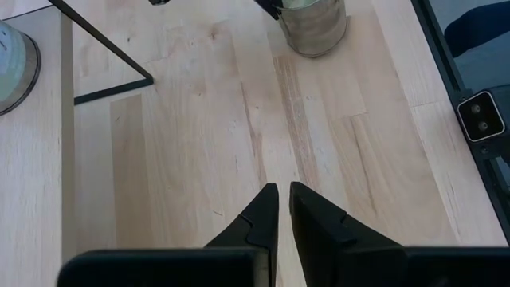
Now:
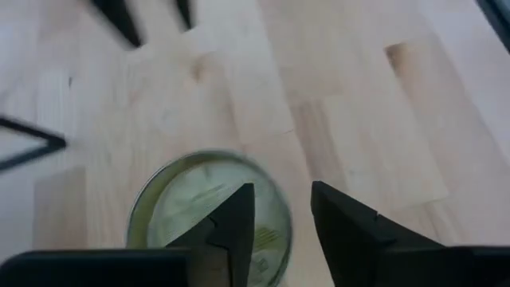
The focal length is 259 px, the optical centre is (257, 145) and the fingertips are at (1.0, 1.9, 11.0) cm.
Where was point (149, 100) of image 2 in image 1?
[181, 53]
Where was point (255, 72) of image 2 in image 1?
[251, 35]
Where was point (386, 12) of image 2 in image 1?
out of view
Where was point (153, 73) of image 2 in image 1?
[184, 34]
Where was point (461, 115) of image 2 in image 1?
[381, 65]
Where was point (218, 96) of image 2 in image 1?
[226, 51]
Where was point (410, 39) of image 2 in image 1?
[356, 13]
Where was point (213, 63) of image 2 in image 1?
[224, 28]
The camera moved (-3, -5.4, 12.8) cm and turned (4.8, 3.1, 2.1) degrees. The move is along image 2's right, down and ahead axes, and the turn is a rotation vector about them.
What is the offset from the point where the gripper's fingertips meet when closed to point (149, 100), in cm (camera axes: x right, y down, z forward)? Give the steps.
Match in image 1: (181, 53)
Lens distortion: small
Corrected for the turn = (181, 53) rotated by (-4.8, -3.1, -2.1) degrees = (165, 78)
Parallax in y = 78 − 100 = -22 px
Pixels from centre = 78 − 145 = -67 px
Depth = (focal length × move down − pixels from centre × move ahead) ÷ parallax = (259 × (-5.4) − (-67) × 12.8) ÷ (-22) = (-1398.6 − (-857.6)) ÷ (-22) = -541 ÷ (-22) = 24.6 cm
Right of the camera = (x − centre x) × depth ÷ focal length = (149 − 257) × 24.6 ÷ 259 = -10.3 cm
Down from the camera = (y − centre y) × depth ÷ focal length = (100 − 145) × 24.6 ÷ 259 = -4.3 cm
From the fingertips = (right, down, depth) − fingertips = (-10.3, -4.3, 24.6) − (1.0, 1.9, 11.0) = (-11.3, -6.2, 13.6) cm
Between the fingers? no
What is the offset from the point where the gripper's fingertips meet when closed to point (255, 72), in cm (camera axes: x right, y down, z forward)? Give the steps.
Match in image 1: (251, 35)
Lens distortion: small
Corrected for the turn = (251, 35) rotated by (-4.8, -3.1, -2.1) degrees = (234, 60)
Parallax in x = 234 − 255 = -21 px
Pixels from centre = 234 − 257 = -23 px
Depth = (focal length × move right − pixels from centre × move ahead) ÷ parallax = (259 × (-3) − (-23) × 12.8) ÷ (-21) = (-777 − (-294.4)) ÷ (-21) = -482.6 ÷ (-21) = 23.0 cm
Right of the camera = (x − centre x) × depth ÷ focal length = (255 − 257) × 23.0 ÷ 259 = -0.2 cm
Down from the camera = (y − centre y) × depth ÷ focal length = (72 − 145) × 23.0 ÷ 259 = -6.5 cm
From the fingertips = (right, down, depth) − fingertips = (-0.2, -6.5, 23.0) − (1.0, 1.9, 11.0) = (-1.2, -8.4, 12.0) cm
Between the fingers? no
